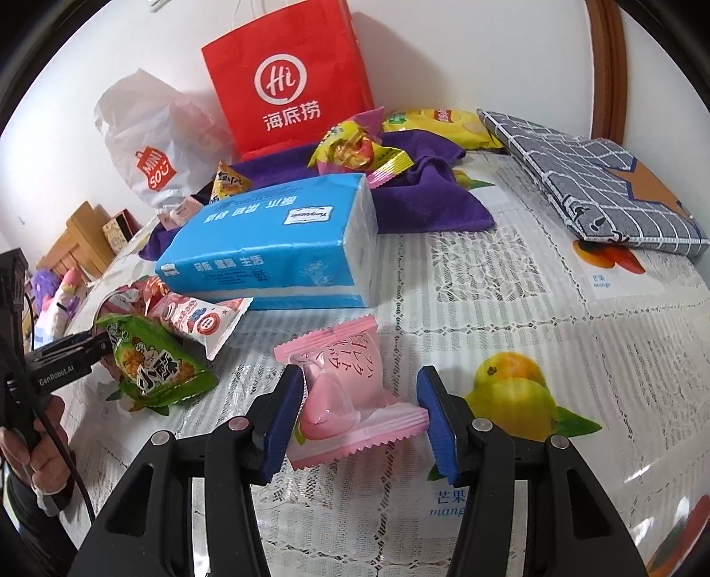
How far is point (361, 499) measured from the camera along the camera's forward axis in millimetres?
92

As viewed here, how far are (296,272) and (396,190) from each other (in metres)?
0.10

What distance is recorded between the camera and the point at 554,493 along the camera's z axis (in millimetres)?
42

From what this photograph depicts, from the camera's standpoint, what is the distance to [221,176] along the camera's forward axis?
28.3cm

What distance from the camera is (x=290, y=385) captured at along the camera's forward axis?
3.83 inches

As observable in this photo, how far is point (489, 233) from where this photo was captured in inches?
7.65

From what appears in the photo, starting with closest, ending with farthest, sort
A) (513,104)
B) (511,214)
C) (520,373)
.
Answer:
1. (520,373)
2. (511,214)
3. (513,104)

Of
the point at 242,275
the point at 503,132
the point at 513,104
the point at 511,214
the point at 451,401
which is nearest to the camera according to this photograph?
the point at 451,401

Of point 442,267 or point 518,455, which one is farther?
point 442,267

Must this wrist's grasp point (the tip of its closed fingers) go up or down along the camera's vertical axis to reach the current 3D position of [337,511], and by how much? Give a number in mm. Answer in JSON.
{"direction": "down", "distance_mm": 51}

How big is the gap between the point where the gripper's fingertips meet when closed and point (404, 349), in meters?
0.03

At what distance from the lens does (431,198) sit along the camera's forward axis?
0.20m

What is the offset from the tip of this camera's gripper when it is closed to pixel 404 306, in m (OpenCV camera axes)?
(0.025, -0.034, 0.034)

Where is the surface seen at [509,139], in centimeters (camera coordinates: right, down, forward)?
(17.3, -18.9, 24.2)

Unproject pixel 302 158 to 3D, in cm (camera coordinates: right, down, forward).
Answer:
(-8.7, -21.6, 36.5)

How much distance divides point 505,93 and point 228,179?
473 millimetres

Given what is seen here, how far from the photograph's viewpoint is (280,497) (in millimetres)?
96

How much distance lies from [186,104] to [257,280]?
1.453 feet

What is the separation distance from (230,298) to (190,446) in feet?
0.40

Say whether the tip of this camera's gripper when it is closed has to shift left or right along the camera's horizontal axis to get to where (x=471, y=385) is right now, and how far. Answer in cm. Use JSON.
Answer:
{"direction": "right", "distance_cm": 5.3}

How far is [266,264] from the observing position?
0.14m

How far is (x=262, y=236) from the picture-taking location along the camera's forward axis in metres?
0.14

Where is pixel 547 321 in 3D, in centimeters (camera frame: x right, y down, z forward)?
(10.9, 1.1, 13.3)

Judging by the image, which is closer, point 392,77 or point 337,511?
point 337,511

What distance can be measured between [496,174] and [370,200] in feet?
0.60

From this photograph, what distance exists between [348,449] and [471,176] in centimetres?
28.6

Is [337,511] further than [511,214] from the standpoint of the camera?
No
